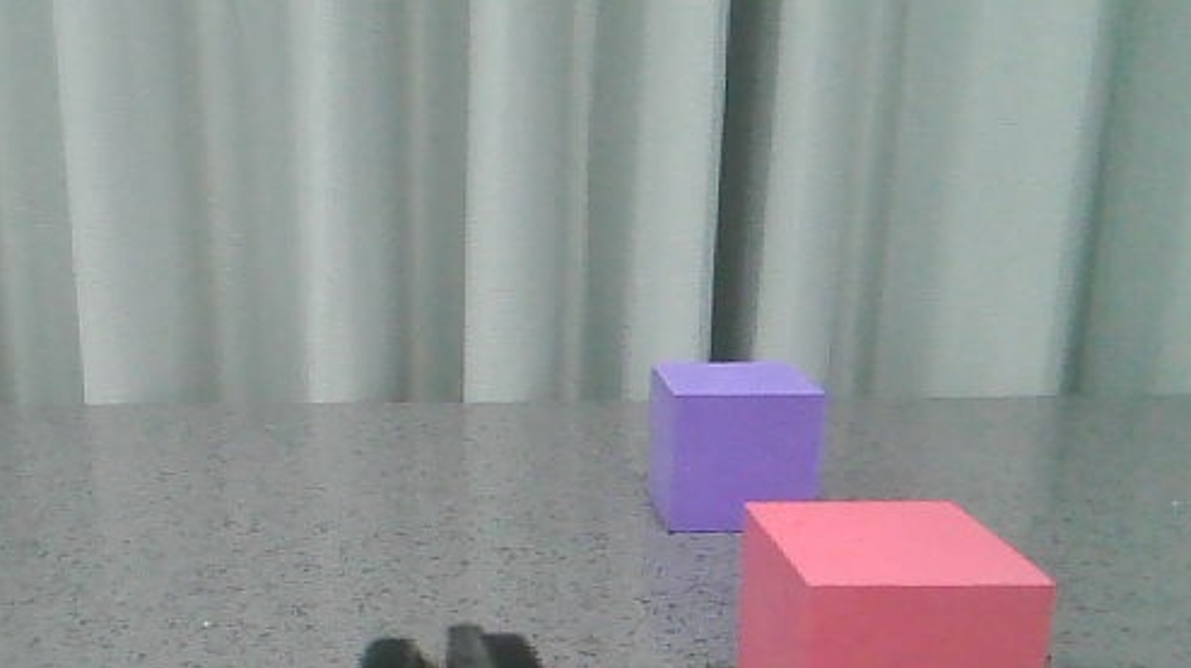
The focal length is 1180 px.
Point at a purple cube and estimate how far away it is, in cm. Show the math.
Location: (734, 442)
Edge pixels: (737, 362), (737, 531)
Size in pixels = 531 − 362 = 169 px
True size ≈ 7.5 cm
Depth = focal length × true size ÷ size in pixels = 1180 × 7.5 ÷ 169 = 52.4 cm
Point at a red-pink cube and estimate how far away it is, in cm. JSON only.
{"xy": [890, 645], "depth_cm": 29.4}
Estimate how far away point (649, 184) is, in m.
0.699
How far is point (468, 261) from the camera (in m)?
0.712
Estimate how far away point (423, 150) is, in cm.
71.9
